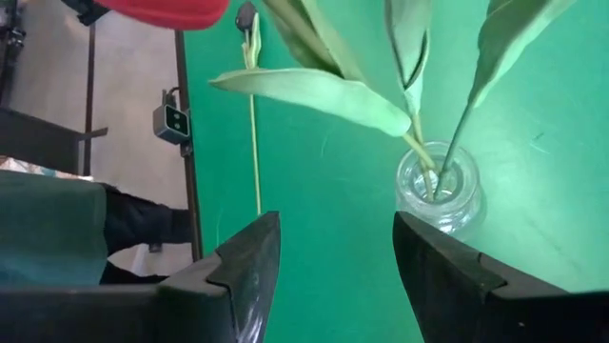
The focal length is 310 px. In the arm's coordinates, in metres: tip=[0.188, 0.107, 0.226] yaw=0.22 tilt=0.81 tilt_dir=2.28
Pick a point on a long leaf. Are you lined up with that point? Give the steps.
Long leaf: at (406, 39)
Spot straight below the gripper: (422, 260)
Gap right in the picture ≈ 0.030 m (measured in the arm's xy plane; from this camera angle, the point appears left of the landing spot)
Gap up in the picture ≈ 0.071 m
Picture right, in the arm's axes = (cos(yaw), sin(yaw)) = (cos(0.22), sin(0.22)) = (0.976, 0.218)
Picture up, in the arm's axes = (-sin(yaw), cos(yaw)) = (-0.218, 0.976)
Move = gap right × picture right + gap up × picture up = 0.030 × (0.976, 0.218) + 0.071 × (-0.218, 0.976) = (0.014, 0.076) m
Goal = tip + move = (0.188, 0.107) + (0.014, 0.076) = (0.202, 0.183) m
Distance to move = √(0.014² + 0.076²) = 0.077 m
Lined up (within 0.02 m)? 0.077 ≥ 0.02, so no
